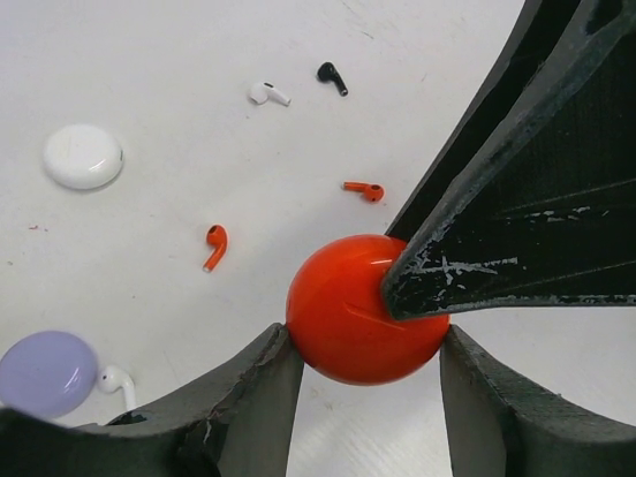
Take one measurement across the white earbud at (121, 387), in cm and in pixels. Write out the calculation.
Real size ≈ 2.5 cm
Endpoints: (100, 371), (134, 397)
Apparent size = √((134 - 100)² + (397 - 371)²) = 43 px
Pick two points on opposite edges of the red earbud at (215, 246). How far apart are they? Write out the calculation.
Real size ≈ 2.9 cm
Endpoints: (214, 267), (218, 225)
Apparent size = √((218 - 214)² + (267 - 225)²) = 42 px
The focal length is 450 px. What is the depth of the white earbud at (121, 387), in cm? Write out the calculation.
Depth = focal length · real size / apparent size = 450 · 2.5 / 43 = 26.2 cm
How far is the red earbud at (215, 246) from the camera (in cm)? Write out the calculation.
Depth = focal length · real size / apparent size = 450 · 2.9 / 42 = 31.1 cm
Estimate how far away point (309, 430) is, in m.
0.284
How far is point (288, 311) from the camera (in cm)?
13.3
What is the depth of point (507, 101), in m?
0.118
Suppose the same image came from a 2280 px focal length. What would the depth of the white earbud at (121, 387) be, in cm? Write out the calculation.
Depth = focal length · real size / apparent size = 2280 · 2.5 / 43 = 132.6 cm
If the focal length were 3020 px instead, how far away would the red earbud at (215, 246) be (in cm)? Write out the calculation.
Depth = focal length · real size / apparent size = 3020 · 2.9 / 42 = 208.5 cm
